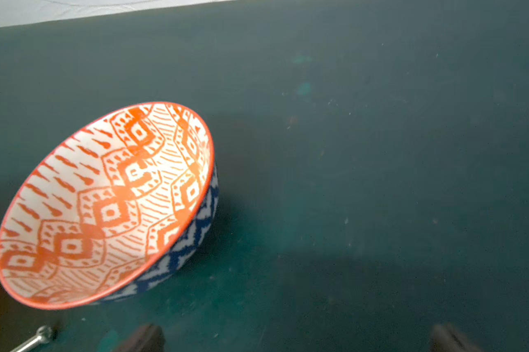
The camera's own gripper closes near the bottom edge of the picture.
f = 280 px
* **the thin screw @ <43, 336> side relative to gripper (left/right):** Left.
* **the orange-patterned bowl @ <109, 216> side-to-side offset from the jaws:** 0.119 metres left.
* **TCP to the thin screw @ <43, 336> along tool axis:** 0.044 metres.
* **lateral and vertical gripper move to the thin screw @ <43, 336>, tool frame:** 0.146 metres left / 0.059 metres down.
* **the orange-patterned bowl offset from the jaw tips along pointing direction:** 0.089 metres.
